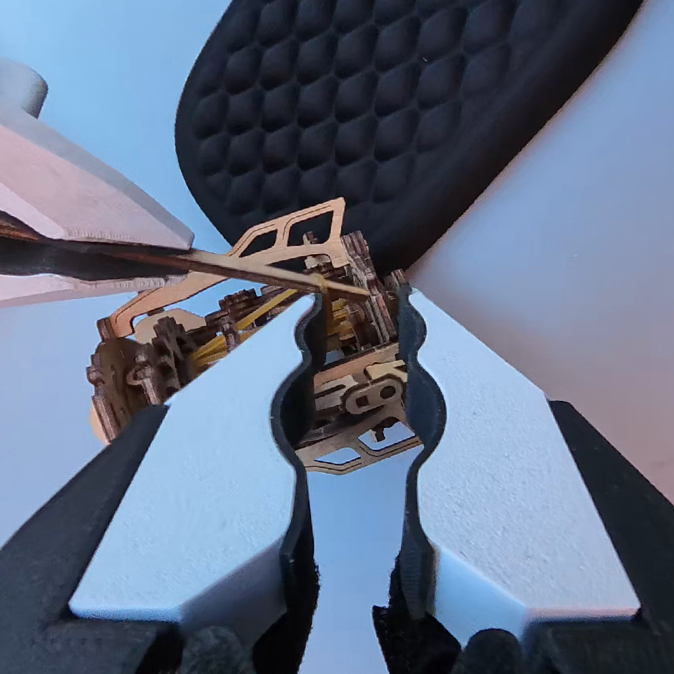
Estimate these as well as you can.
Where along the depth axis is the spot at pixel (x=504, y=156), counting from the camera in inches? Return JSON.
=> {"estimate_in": 7.2}
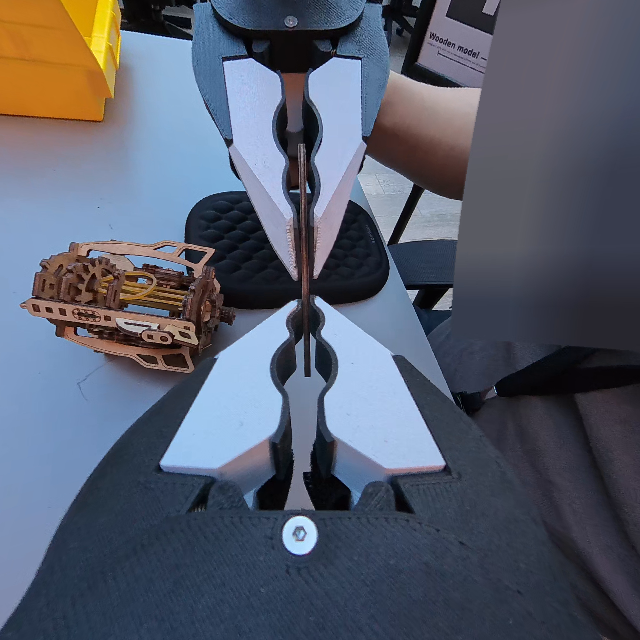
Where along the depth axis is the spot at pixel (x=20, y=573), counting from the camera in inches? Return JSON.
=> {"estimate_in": 5.5}
